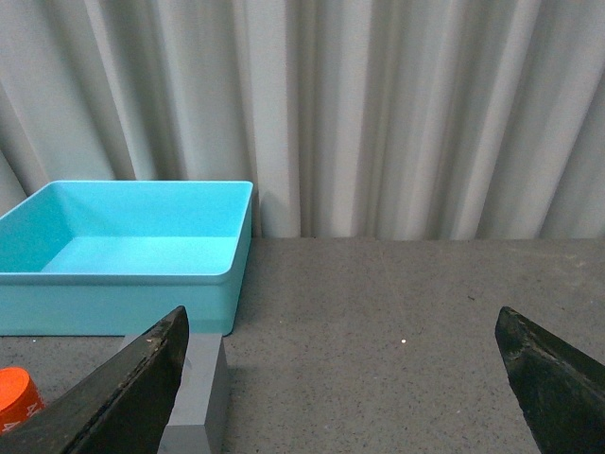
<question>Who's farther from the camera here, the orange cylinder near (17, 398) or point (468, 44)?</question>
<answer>My answer is point (468, 44).</answer>
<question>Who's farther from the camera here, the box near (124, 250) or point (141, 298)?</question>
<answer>My answer is the box near (124, 250).</answer>
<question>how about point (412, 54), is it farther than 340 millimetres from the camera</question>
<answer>yes</answer>
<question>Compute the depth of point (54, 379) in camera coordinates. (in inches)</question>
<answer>The camera is 15.5 inches from point (54, 379).</answer>
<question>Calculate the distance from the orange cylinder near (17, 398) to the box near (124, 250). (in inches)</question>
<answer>Straight line: 13.1 inches.</answer>
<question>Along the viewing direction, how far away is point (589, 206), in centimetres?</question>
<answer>That's 63.5 centimetres.</answer>
